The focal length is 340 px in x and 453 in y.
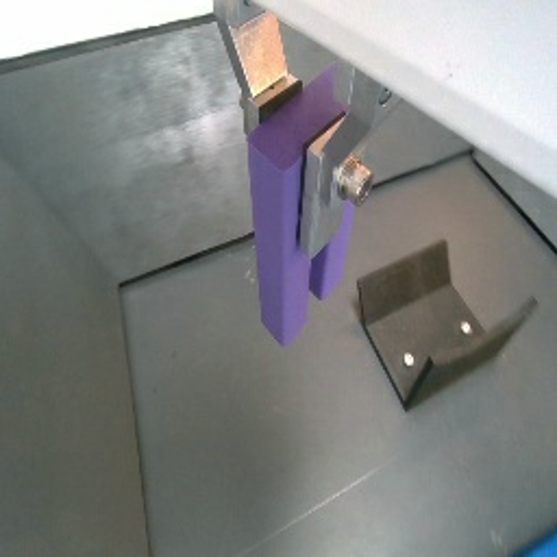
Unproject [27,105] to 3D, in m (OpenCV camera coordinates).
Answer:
(-0.265, -0.143, 0.365)

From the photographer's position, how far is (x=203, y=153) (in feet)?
1.364

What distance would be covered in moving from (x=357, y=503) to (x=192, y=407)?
16.8 cm

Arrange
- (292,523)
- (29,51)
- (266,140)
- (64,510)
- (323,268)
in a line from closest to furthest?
(266,140) → (323,268) → (64,510) → (292,523) → (29,51)

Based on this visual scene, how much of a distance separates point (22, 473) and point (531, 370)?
1.521 ft

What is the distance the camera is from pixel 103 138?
38.7 cm

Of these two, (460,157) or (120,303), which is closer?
(120,303)

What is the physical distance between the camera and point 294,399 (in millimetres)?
342

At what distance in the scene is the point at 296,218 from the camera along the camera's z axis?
137 mm

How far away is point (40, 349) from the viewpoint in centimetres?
28.6

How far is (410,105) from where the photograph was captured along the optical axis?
19.37 inches

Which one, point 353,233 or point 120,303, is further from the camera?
point 353,233

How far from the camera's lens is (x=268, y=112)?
13.0 cm

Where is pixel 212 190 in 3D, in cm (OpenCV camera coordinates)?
(-7.4, -8.4, 42.1)

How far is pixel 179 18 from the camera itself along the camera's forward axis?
45.3 cm

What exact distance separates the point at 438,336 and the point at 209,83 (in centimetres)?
34.4

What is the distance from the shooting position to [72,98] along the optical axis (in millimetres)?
376

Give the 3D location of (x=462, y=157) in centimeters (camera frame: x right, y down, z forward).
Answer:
(29.5, -14.3, 52.3)

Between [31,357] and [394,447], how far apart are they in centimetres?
32.4

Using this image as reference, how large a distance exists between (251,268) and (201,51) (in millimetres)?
206

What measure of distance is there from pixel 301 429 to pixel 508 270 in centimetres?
30.3

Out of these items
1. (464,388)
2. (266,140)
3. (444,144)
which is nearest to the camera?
(266,140)
